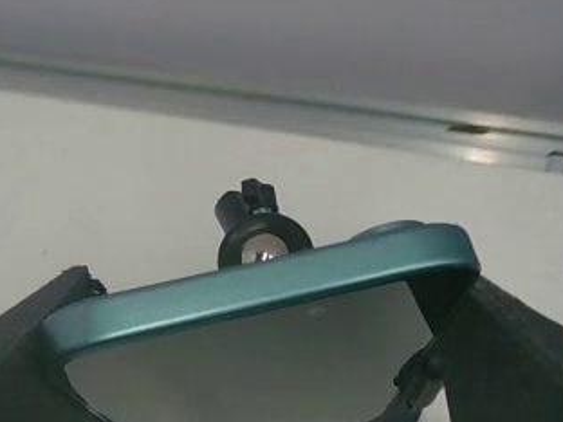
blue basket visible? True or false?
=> False.
Give me the range from the camera to the spot at (349, 26).
=> 40.3 cm.
Find the distance between the spot at (280, 197) and the camera.
=> 42.6 cm.
Find an aluminium rail. Give the pixel, then the depth in centimetres.
=> (417, 128), 43.9 cm
